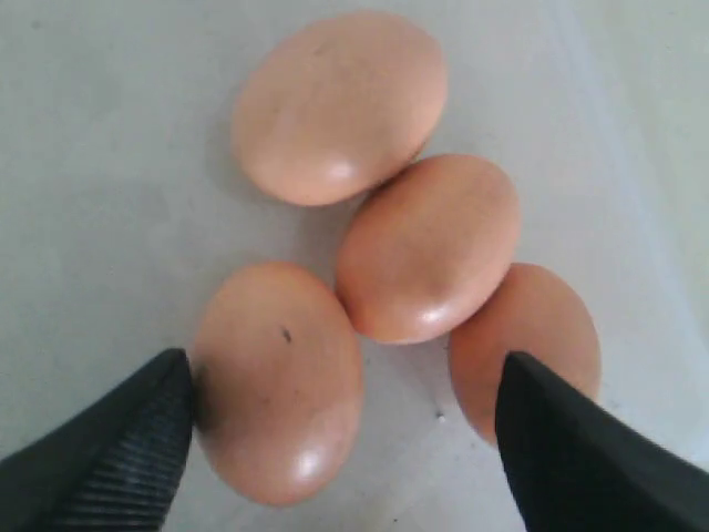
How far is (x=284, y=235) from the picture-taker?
16.3 centimetres

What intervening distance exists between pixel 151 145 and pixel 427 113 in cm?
7.4

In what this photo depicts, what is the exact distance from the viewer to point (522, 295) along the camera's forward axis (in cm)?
14.6

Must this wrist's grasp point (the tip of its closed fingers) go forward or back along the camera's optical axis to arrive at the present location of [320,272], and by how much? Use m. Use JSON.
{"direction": "forward", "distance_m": 0.047}

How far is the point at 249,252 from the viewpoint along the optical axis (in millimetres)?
160

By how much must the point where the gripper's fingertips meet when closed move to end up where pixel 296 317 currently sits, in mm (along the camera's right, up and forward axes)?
(-12, 16, 1)

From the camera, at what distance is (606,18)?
0.675 ft

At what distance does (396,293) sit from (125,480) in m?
0.07

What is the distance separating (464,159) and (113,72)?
0.09 m

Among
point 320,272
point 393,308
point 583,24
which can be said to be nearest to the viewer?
point 393,308

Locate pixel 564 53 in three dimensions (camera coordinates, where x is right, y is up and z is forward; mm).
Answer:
(77, 69, 200)

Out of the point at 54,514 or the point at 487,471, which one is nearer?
the point at 54,514

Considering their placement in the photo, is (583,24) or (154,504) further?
(583,24)

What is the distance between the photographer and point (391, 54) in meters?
0.12

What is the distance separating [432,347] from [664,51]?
15.1 cm

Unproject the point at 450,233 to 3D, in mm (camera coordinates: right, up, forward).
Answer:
(23, 3, 131)

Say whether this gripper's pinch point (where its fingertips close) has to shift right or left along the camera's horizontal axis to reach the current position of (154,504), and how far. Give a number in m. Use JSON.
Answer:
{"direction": "left", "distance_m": 0.034}

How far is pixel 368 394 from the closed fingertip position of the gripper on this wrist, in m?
0.06

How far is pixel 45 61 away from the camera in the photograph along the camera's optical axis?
5.45 inches

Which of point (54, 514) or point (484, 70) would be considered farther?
point (484, 70)

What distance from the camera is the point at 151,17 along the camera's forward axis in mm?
147

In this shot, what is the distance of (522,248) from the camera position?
197 millimetres

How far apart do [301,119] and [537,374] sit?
7.1 centimetres

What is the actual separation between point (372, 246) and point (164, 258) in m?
0.06

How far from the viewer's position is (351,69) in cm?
11.9

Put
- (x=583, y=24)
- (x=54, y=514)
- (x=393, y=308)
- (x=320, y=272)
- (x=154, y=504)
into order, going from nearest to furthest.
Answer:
(x=54, y=514), (x=154, y=504), (x=393, y=308), (x=320, y=272), (x=583, y=24)

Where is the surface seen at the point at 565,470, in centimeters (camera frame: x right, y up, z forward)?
(3.4, -3.7, 8.9)
